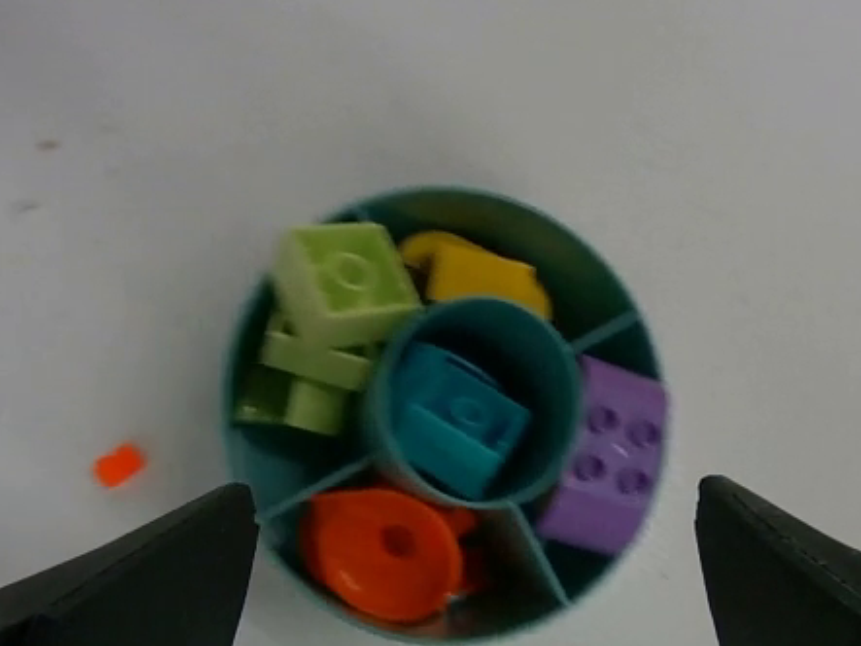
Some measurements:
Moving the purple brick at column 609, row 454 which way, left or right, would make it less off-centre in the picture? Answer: Left
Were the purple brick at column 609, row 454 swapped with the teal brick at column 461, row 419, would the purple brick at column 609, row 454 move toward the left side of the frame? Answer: Yes
